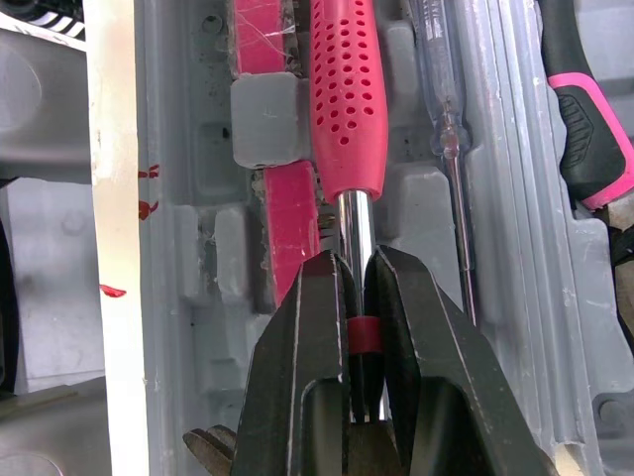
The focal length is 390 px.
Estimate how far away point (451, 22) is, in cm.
12.3
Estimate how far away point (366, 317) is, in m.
0.083
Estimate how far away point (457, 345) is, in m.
0.062
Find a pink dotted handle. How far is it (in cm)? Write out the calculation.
Position in the image: (347, 109)
Endpoints: (310, 102), (385, 99)
Span in the image = √((385 - 310)² + (102 - 99)²) = 75 px
True span ≈ 2.1 cm
Depth = focal length · true span / span in the image = 390 · 2.1 / 75 = 10.9 cm
